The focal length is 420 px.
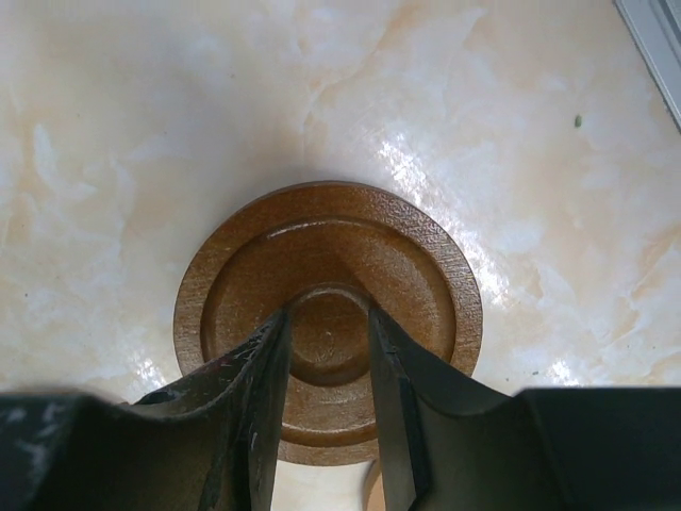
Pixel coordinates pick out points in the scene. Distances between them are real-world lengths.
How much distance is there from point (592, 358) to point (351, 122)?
13.7cm

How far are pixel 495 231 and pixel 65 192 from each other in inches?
5.93

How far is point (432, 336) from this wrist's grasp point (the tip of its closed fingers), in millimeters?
41

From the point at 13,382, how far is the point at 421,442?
16.7 cm

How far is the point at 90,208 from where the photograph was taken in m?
0.141

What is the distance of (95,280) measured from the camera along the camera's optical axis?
148mm

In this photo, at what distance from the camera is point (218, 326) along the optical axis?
155 mm

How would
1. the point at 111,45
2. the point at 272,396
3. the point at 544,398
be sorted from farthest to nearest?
the point at 111,45, the point at 272,396, the point at 544,398

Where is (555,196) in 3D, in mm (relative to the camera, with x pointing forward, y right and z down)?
(151, 78, -23)

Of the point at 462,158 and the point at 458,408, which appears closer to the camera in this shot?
the point at 458,408

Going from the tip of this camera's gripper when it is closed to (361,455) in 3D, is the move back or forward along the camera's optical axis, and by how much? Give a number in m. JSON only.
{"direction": "forward", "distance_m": 0.022}

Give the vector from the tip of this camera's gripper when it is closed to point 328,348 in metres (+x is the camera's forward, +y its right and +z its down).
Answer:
(0.010, -0.001, 0.014)

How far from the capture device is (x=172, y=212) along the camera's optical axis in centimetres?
14.3

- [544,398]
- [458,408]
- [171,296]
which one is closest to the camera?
[544,398]

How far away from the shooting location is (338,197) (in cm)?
14.0

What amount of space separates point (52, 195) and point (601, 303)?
206 mm

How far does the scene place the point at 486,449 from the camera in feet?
0.149

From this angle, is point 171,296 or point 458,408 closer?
point 458,408

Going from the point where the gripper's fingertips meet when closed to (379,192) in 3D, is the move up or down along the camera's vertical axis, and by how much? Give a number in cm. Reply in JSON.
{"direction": "up", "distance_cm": 4.3}

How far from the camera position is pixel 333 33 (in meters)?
0.131

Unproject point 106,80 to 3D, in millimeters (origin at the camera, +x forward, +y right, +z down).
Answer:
(130, -74, -57)

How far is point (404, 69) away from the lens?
135mm

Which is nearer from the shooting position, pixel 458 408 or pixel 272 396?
pixel 458 408

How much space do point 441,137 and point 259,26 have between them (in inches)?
2.71

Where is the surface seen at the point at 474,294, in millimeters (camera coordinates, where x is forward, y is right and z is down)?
(152, 49, 13)

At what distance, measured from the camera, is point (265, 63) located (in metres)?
0.132

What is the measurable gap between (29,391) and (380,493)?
14.9 cm
